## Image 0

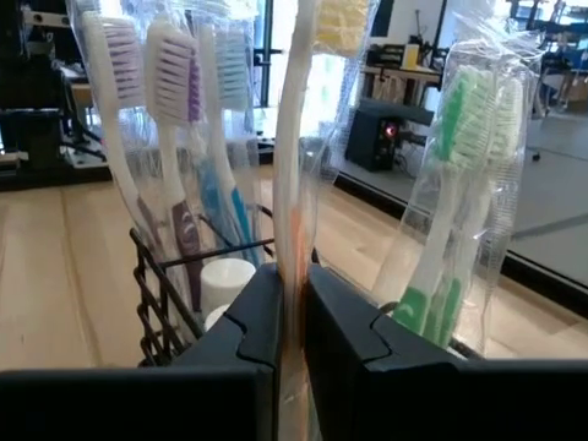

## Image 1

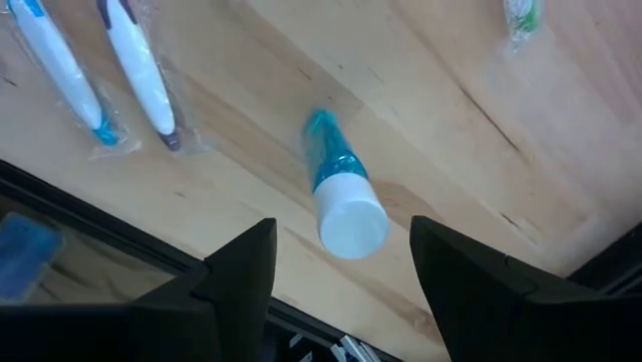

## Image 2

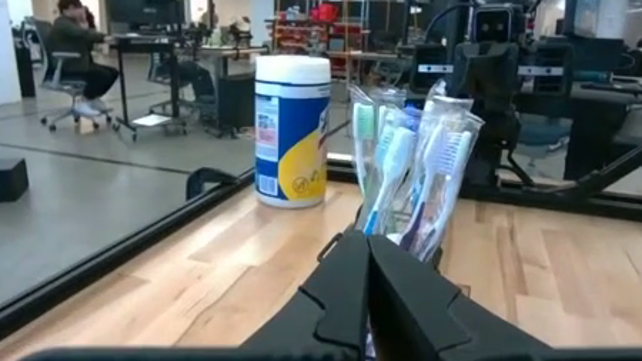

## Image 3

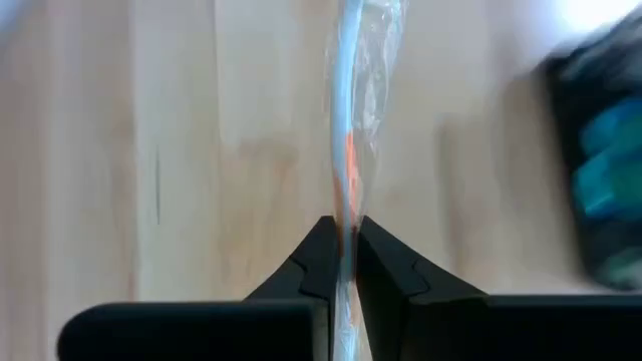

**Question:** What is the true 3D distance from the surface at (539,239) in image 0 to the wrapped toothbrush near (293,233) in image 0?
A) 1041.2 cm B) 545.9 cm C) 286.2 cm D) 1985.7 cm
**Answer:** C) 286.2 cm

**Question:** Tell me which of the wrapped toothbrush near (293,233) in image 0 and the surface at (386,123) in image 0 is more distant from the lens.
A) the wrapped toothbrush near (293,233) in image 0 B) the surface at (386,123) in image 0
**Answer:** B) the surface at (386,123) in image 0

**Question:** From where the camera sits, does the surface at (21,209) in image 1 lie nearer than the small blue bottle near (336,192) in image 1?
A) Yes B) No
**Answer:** B) No

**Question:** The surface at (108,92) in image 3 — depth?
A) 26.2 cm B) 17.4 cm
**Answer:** B) 17.4 cm

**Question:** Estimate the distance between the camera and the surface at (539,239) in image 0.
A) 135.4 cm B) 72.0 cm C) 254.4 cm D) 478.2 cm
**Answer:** C) 254.4 cm

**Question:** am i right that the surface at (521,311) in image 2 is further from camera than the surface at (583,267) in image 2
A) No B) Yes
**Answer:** A) No

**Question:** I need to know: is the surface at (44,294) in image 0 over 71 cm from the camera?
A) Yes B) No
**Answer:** B) No

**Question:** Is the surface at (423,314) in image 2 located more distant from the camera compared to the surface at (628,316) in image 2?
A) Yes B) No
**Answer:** B) No

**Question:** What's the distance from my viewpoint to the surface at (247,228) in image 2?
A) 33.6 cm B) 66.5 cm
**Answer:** B) 66.5 cm

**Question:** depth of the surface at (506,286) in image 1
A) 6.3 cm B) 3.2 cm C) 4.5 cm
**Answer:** A) 6.3 cm

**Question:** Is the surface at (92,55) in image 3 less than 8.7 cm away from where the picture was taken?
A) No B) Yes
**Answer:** A) No

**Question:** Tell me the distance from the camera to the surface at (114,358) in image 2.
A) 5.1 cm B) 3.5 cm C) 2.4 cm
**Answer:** B) 3.5 cm

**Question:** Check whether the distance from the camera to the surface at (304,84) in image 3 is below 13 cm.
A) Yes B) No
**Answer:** B) No

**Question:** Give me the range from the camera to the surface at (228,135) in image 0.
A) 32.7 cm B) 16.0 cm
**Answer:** B) 16.0 cm

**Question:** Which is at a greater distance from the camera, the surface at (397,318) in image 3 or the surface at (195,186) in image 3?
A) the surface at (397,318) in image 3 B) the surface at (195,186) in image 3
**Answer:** B) the surface at (195,186) in image 3

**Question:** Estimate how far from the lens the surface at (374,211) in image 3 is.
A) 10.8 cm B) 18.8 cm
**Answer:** B) 18.8 cm

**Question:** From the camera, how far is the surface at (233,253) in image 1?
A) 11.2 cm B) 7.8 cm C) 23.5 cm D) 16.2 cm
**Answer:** B) 7.8 cm

